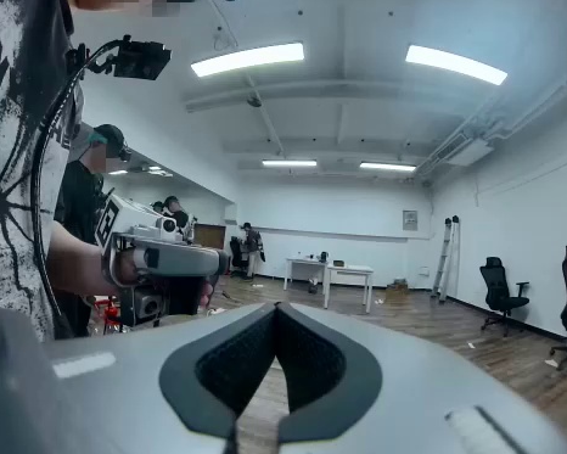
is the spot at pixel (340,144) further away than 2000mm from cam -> Yes
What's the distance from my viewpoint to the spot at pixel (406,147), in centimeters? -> 363.5cm
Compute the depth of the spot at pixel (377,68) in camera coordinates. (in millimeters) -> 1969mm
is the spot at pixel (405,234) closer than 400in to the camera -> Yes
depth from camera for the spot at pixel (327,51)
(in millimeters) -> 1868mm
